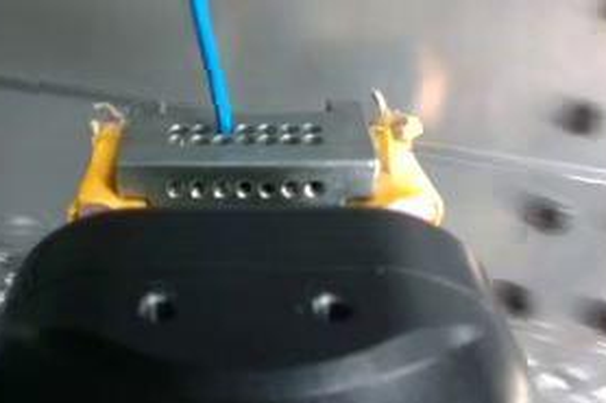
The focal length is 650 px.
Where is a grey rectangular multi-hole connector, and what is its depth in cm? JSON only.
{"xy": [295, 157], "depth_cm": 14.1}
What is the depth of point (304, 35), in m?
0.206
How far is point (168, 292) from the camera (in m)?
0.094
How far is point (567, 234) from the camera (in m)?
0.206
